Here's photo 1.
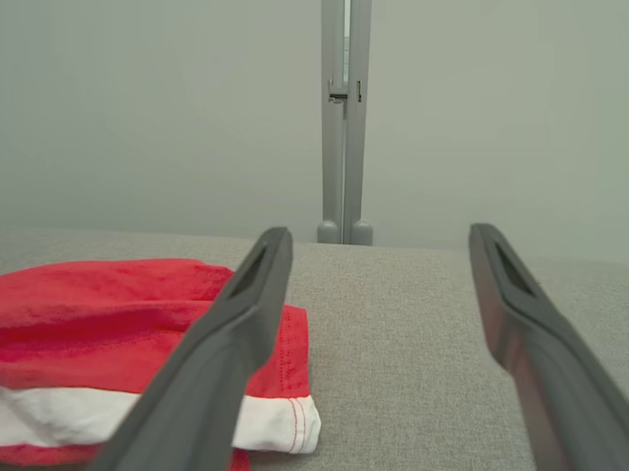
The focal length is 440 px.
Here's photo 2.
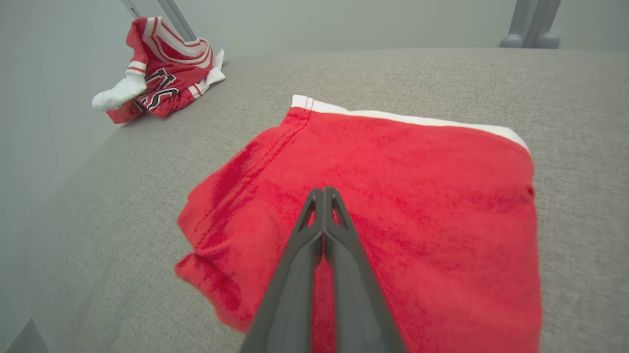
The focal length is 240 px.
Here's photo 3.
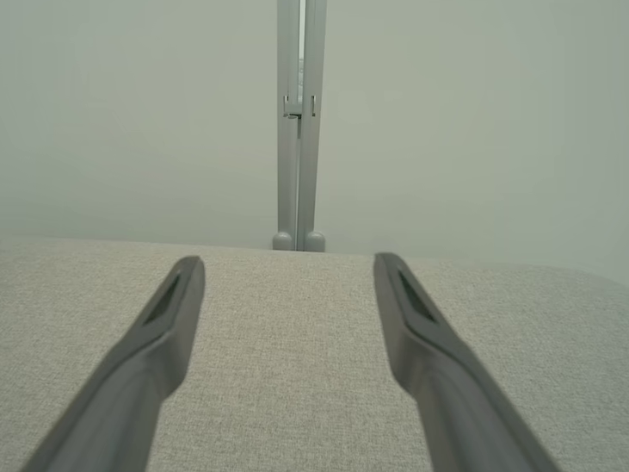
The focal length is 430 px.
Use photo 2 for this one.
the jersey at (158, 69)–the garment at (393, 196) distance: 36 cm
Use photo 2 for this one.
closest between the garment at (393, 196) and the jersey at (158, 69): the garment
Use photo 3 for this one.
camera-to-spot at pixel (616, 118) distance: 70 cm
